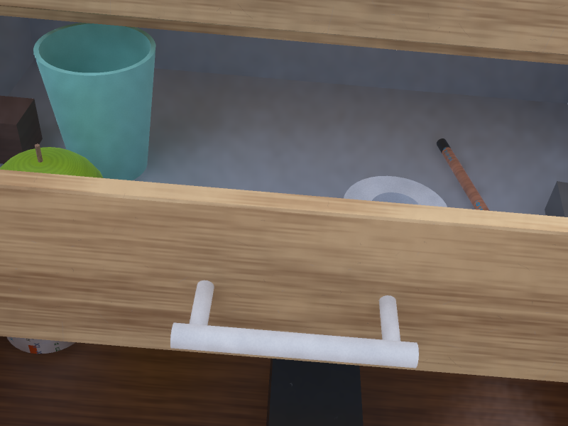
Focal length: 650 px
Q1. Which object lies further away from the lens, the cup at (101, 100) or the point at (331, 119)?
A1. The farther one is the point at (331, 119).

Q2. Which object lies further away from the lens, the point at (32, 241) or the point at (157, 117)?
A2. The farther one is the point at (157, 117).

Q3. Which object lies further away from the lens, the point at (277, 92) or the point at (111, 392)?
A3. The farther one is the point at (277, 92).

Q4. Which object lies further away from the lens, the point at (538, 386) or the point at (494, 228)?
A4. The farther one is the point at (538, 386).

